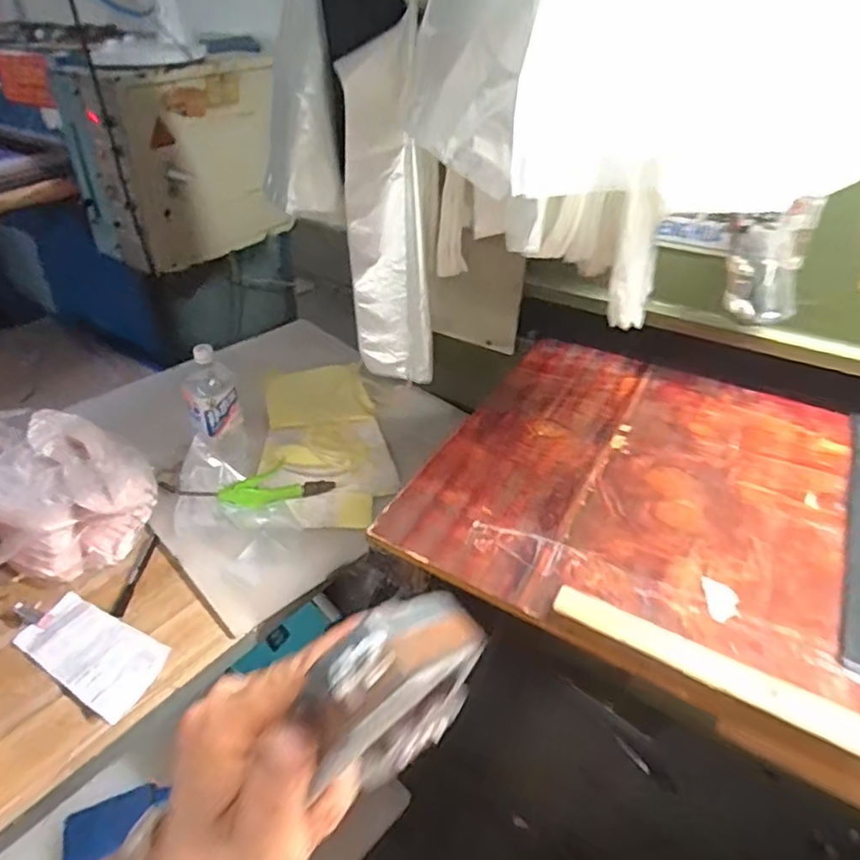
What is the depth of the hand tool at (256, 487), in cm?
97.9
